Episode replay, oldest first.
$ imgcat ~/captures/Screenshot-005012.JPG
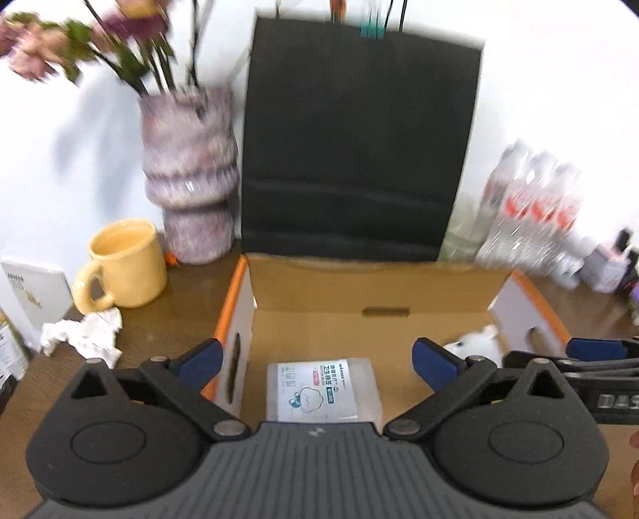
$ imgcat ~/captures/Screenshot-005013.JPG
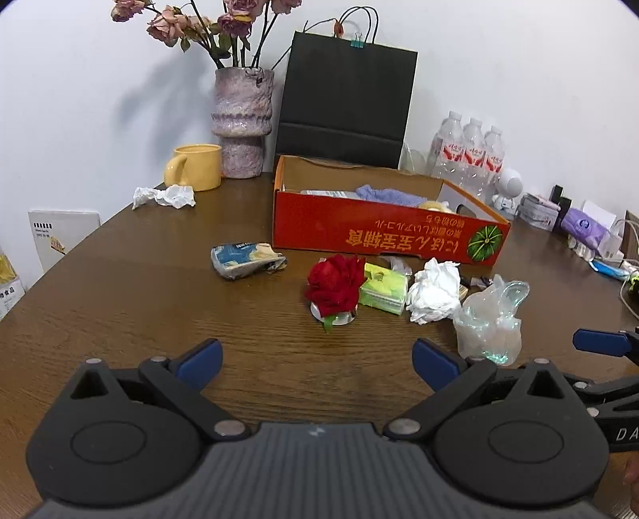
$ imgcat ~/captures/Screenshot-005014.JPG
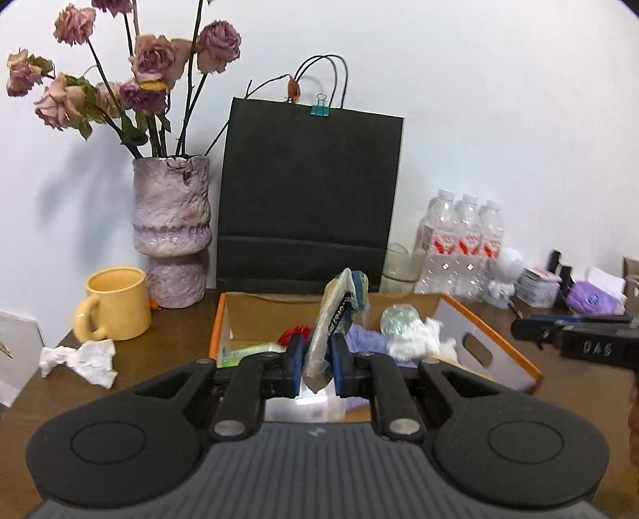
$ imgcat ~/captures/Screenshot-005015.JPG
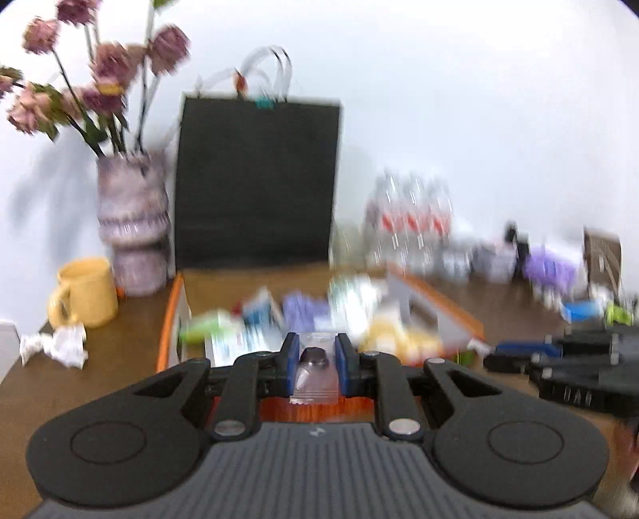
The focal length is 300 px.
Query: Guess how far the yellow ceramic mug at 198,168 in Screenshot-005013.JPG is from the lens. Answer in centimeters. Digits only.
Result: 48.7
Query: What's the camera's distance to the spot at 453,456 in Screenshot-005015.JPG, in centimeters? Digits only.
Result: 4.6
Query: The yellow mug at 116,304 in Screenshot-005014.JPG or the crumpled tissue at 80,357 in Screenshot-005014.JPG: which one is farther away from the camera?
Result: yellow mug
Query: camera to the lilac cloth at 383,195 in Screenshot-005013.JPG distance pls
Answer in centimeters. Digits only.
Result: 49.4
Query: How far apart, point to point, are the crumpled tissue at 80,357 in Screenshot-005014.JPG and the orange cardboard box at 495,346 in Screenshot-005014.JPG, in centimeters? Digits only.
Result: 51.3
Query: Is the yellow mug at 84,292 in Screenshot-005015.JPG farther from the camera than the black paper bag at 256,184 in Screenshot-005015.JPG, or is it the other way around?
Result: black paper bag
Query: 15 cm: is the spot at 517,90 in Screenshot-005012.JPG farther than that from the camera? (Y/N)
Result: Y
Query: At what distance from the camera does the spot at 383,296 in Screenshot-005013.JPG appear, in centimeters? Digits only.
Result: 26.7
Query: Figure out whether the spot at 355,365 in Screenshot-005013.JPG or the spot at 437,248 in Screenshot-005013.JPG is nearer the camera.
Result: spot at 355,365 in Screenshot-005013.JPG
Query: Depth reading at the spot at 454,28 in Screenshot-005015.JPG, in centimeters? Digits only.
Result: 49.0
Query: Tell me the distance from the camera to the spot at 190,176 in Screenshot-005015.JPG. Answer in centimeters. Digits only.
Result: 40.6
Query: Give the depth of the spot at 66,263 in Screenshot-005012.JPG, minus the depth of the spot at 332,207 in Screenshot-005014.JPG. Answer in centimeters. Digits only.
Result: 13.9
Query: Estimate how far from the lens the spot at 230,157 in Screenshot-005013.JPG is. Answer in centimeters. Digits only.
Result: 57.8
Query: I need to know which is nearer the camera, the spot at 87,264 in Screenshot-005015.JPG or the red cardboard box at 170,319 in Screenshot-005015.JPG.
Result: red cardboard box at 170,319 in Screenshot-005015.JPG
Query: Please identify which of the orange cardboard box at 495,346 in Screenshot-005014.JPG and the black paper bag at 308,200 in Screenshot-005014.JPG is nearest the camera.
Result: orange cardboard box
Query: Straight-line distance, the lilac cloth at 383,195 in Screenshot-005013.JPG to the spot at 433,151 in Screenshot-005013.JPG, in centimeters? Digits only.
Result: 28.3
